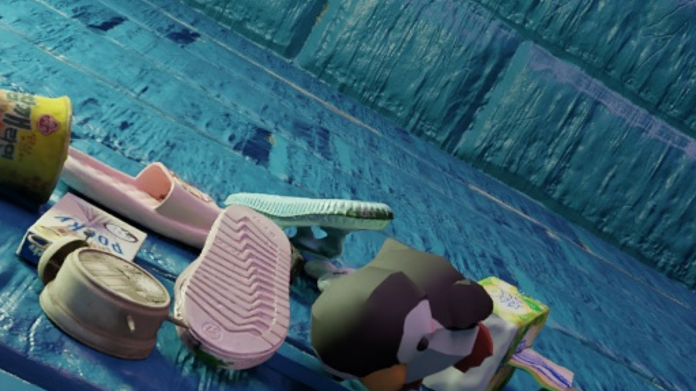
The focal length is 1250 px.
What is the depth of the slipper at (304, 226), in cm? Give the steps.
Opposite edges: (225, 202), (393, 214)
Physical span parallel to the image plane ≈ 18.6 cm
Apparent span = √((393 − 225)² + (214 − 202)²) = 168 px
Distance = focal length × physical span ÷ apparent span = 1250 × 18.6 ÷ 168 = 138.4 cm
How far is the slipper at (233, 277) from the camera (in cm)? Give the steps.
Opposite edges: (231, 205), (231, 370)
Physical span parallel to the image plane ≈ 14.2 cm
Apparent span = 370 − 205 = 165 px
Distance = focal length × physical span ÷ apparent span = 1250 × 14.2 ÷ 165 = 107.6 cm
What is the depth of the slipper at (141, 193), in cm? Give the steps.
Opposite edges: (67, 152), (212, 226)
Physical span parallel to the image plane ≈ 16.3 cm
Apparent span = √((212 − 67)² + (226 − 152)²) = 163 px
Distance = focal length × physical span ÷ apparent span = 1250 × 16.3 ÷ 163 = 125.0 cm
